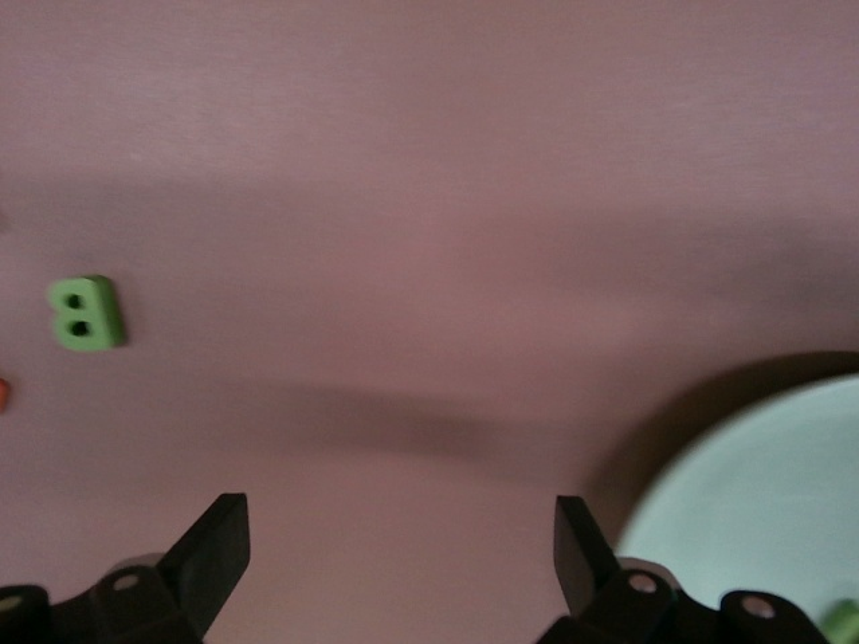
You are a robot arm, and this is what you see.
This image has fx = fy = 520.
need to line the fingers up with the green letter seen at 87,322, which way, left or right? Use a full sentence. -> Aligning the TCP with the green letter seen at 87,322 requires a shift to the left.
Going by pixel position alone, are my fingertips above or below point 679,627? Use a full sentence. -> The fingertips appear above point 679,627 in the image.
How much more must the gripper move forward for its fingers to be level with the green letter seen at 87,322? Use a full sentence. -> Only counting the approach direction, the green letter seen at 87,322 is forward of the fingertip plane by 2.3 inches.
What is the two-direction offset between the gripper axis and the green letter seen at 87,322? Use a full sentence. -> It's 5.4 inches left and 2.3 inches up in the gripper's frame.
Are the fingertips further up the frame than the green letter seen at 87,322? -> No.
